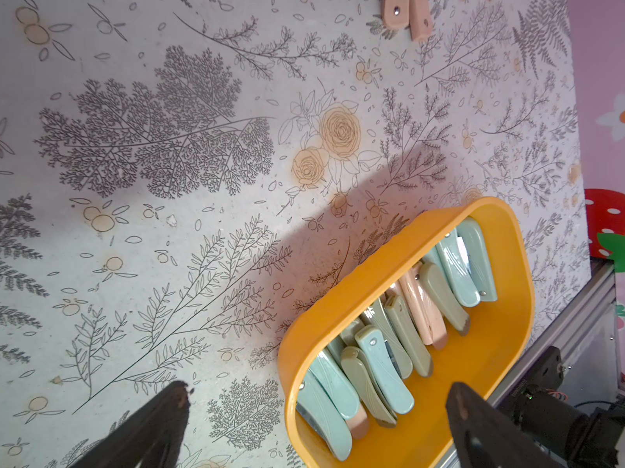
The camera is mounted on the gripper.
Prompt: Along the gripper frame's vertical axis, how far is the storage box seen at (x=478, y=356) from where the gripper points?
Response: 0.130 m down

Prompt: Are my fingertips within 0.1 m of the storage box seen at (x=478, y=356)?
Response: nope

